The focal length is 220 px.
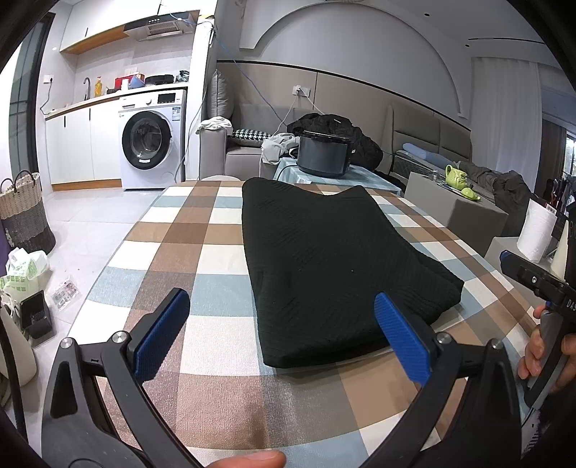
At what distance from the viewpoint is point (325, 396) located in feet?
0.454

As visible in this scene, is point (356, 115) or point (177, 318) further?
point (356, 115)

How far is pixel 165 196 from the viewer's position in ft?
1.515

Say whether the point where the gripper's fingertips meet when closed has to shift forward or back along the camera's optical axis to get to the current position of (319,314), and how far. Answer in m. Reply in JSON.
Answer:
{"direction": "forward", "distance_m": 0.069}

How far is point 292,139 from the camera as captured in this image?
1.512 metres

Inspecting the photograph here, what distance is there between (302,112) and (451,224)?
7.386 ft

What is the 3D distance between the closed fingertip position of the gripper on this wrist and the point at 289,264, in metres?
0.136

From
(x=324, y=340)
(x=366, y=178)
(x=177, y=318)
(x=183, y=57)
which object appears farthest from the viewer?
(x=183, y=57)

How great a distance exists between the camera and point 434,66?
2134 mm

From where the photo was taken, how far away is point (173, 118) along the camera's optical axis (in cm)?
171.6

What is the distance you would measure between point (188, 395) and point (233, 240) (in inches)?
9.31

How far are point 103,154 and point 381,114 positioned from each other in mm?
3490

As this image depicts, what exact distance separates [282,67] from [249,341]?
280.8 cm

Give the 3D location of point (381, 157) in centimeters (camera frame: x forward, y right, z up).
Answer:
(158.5, 79.7, 55.4)

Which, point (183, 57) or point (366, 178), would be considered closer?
point (366, 178)

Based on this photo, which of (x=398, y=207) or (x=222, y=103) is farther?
(x=222, y=103)

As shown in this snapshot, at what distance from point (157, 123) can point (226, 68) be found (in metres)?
1.143

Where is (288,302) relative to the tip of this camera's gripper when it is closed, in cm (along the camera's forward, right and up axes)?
(7.9, 0.8, -3.9)

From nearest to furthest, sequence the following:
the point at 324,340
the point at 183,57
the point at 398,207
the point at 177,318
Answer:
the point at 177,318 → the point at 324,340 → the point at 398,207 → the point at 183,57

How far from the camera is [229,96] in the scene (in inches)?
79.62

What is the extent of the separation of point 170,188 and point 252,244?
0.350 m

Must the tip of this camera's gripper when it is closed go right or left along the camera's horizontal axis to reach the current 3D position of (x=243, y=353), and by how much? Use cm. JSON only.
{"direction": "left", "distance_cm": 3.2}

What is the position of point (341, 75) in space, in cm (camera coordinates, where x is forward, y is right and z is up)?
(222.9, 74.8, 187.3)

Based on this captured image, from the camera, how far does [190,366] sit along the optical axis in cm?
14.9

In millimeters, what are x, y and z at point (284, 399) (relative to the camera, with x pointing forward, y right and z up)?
(135, 3, -135)

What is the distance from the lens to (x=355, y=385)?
0.147 m

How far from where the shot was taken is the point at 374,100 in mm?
2366
